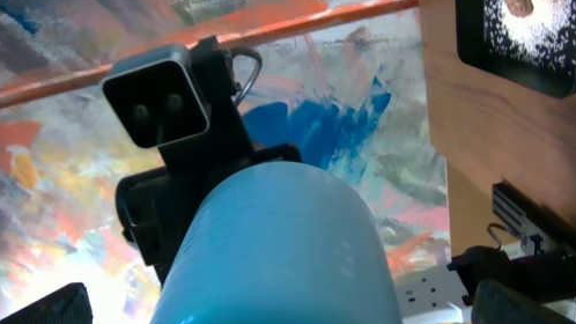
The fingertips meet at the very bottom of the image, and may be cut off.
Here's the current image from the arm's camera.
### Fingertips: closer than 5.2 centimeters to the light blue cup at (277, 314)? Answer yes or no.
yes

